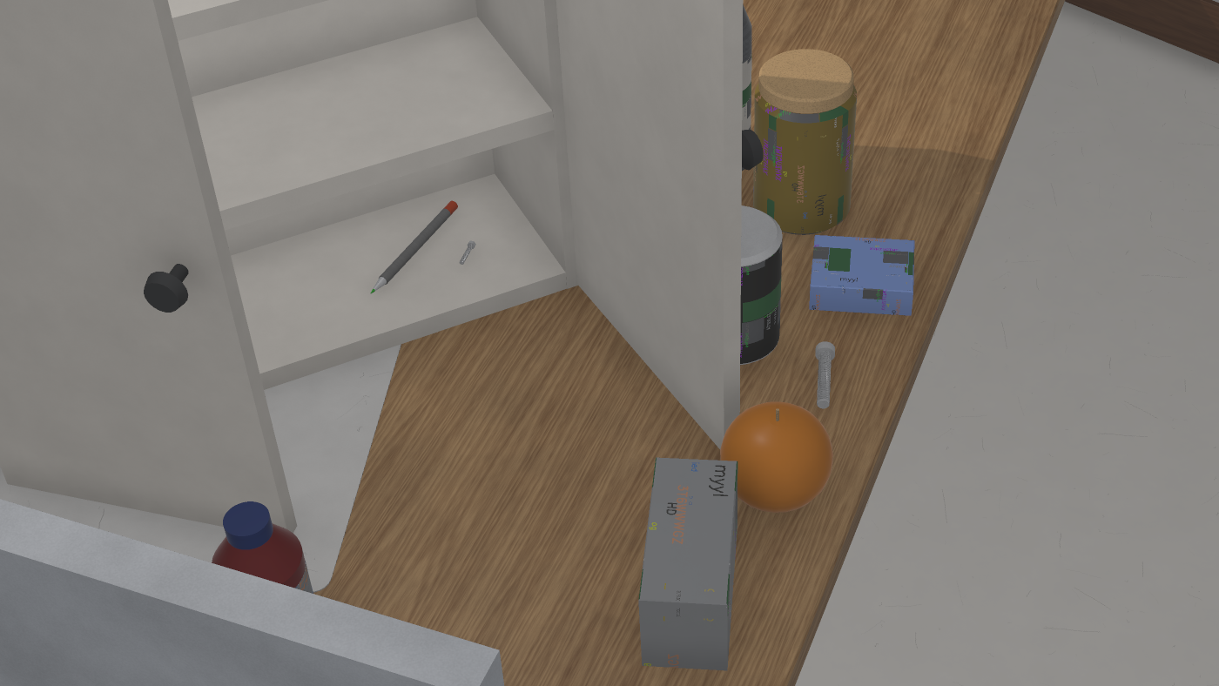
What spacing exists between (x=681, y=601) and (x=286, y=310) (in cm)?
48.2

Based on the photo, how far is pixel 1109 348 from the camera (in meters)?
2.33

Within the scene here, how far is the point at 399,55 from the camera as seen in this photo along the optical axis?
4.632ft

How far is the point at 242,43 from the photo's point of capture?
1.37 m

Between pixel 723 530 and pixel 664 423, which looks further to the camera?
pixel 664 423

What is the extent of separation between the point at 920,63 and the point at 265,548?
87.8 centimetres

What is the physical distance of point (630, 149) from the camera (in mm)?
1256

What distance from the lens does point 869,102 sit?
1.65 metres

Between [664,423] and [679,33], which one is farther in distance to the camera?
[664,423]

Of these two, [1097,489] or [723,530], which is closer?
[723,530]

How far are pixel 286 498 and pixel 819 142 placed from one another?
0.52 meters

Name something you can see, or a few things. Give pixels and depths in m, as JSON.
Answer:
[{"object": "box", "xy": [862, 275], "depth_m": 1.420}, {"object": "bolt", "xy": [824, 373], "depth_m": 1.357}]

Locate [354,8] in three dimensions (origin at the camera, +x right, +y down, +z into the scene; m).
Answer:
(-0.204, -0.269, 1.395)

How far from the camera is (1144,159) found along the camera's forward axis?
2.64 meters

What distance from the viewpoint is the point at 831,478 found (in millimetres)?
1290

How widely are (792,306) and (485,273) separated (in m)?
0.26

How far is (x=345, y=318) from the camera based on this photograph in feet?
4.66

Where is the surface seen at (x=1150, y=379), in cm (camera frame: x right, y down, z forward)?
(71.1, 4.8, 228.5)
